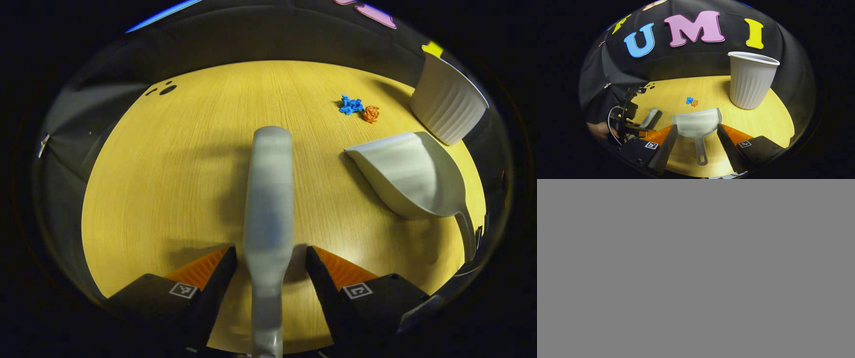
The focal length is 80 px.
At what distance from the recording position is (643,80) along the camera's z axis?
2.210 ft

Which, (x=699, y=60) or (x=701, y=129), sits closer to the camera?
(x=701, y=129)

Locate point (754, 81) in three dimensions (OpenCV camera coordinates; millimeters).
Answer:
(200, -41, 217)

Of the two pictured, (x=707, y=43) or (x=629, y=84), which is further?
(x=629, y=84)

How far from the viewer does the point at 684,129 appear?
0.287 m

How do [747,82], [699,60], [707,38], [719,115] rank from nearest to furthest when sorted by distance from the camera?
[747,82], [719,115], [707,38], [699,60]

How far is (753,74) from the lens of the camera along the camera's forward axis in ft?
0.681

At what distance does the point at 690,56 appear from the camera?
0.521 metres

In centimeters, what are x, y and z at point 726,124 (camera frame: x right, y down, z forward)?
(12.3, 15.3, 27.8)

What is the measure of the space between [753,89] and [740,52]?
24.5 centimetres

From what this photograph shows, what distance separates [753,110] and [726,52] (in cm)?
46.1

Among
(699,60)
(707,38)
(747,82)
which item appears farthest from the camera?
(699,60)

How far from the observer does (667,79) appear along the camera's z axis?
690 millimetres

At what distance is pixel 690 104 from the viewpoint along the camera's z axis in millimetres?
413

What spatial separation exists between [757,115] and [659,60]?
751mm

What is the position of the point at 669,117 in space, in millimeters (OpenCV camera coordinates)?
(-129, 146, 351)

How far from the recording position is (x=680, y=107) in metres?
0.405

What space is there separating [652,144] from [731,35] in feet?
2.116

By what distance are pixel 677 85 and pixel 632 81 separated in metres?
0.511

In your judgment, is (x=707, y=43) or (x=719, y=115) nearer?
(x=719, y=115)

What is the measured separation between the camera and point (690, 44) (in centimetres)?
44.8

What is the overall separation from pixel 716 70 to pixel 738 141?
59.8 centimetres

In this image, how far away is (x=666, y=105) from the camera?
0.428m
